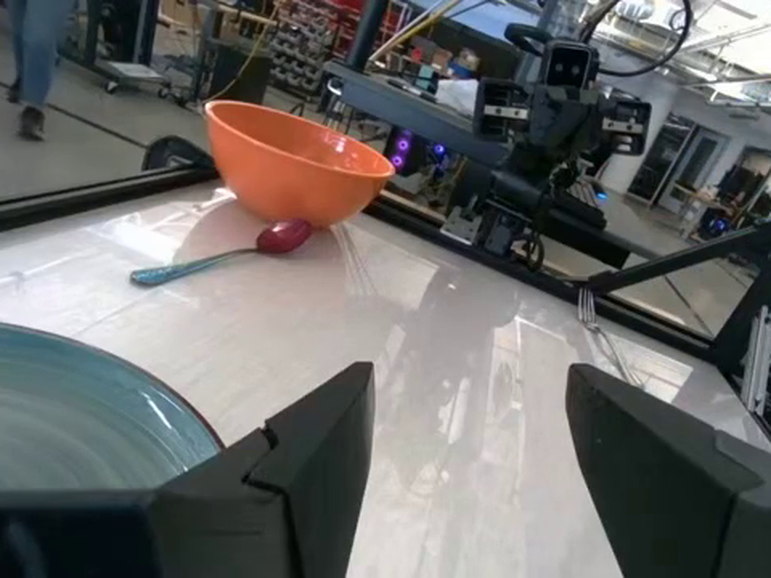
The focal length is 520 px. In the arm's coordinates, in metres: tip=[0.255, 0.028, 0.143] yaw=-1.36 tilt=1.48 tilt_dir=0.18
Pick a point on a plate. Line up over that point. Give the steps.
Plate: pixel (40, 416)
Going straight down, the gripper lands: below the image
Error right in the image ≈ -0.141 m
Error up in the image ≈ 0.093 m
Image right, in the arm's axes = (cos(yaw), sin(yaw)) = (cos(-1.36), sin(-1.36)) = (0.209, -0.978)
Image up, in the arm's axes = (-sin(yaw), cos(yaw)) = (0.978, 0.209)
Move = error right × image right + error up × image up = -0.141 × (0.209, -0.978) + 0.093 × (0.978, 0.209) = (0.061, 0.157) m
Target = tip + move = (0.255, 0.028) + (0.061, 0.157) = (0.316, 0.185) m
Distance to move = √(0.061² + 0.157²) = 0.168 m
Lined up already (within 0.02 m)? 0.168 ≥ 0.02, so no
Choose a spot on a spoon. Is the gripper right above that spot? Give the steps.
Spoon: pixel (280, 240)
Going straight down, the gripper lands: below the image
Error right in the image ≈ -0.099 m
Error up in the image ≈ 0.344 m
Image right, in the arm's axes = (cos(yaw), sin(yaw)) = (cos(-1.36), sin(-1.36)) = (0.209, -0.978)
Image up, in the arm's axes = (-sin(yaw), cos(yaw)) = (0.978, 0.209)
Move = error right × image right + error up × image up = -0.099 × (0.209, -0.978) + 0.344 × (0.978, 0.209) = (0.316, 0.169) m
Target = tip + move = (0.255, 0.028) + (0.316, 0.169) = (0.571, 0.197) m
Distance to move = √(0.316² + 0.169²) = 0.358 m
Lined up (within 0.02 m)? 0.358 ≥ 0.02, so no
